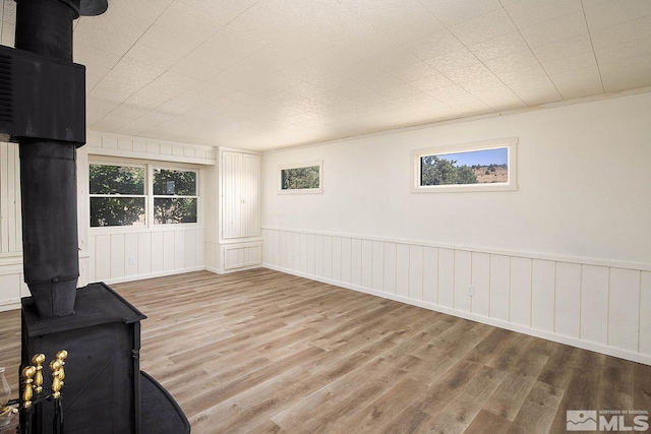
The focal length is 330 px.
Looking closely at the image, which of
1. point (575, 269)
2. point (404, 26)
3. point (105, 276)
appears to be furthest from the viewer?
point (105, 276)

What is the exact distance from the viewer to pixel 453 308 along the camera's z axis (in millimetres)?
4164

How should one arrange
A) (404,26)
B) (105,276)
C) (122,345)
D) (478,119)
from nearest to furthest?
1. (122,345)
2. (404,26)
3. (478,119)
4. (105,276)

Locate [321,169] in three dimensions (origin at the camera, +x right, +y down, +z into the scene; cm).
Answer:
(-6, -83, 579)

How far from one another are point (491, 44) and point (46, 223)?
106 inches

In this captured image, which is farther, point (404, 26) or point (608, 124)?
point (608, 124)

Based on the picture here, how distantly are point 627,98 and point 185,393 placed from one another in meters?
4.49

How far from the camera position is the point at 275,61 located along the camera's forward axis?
2445 millimetres

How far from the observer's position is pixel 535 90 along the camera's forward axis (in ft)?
10.0

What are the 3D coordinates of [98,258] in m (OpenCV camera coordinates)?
(-3.71, 0.68, 5.41)

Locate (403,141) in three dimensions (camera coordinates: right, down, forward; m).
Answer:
(1.09, -1.06, 4.67)

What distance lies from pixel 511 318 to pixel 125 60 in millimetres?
4402

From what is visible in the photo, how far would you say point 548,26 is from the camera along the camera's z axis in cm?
194

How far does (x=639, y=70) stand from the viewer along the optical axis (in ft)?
8.45

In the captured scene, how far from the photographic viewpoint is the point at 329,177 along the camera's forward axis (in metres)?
5.70

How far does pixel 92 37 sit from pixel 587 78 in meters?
3.70

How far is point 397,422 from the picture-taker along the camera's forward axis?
212 cm

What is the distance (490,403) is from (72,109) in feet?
9.95

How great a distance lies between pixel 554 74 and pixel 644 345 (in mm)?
2499

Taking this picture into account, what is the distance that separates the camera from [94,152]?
5066 mm

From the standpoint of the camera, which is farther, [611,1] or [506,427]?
[506,427]

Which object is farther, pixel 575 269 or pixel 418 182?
pixel 418 182

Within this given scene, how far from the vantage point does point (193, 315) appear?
13.3ft
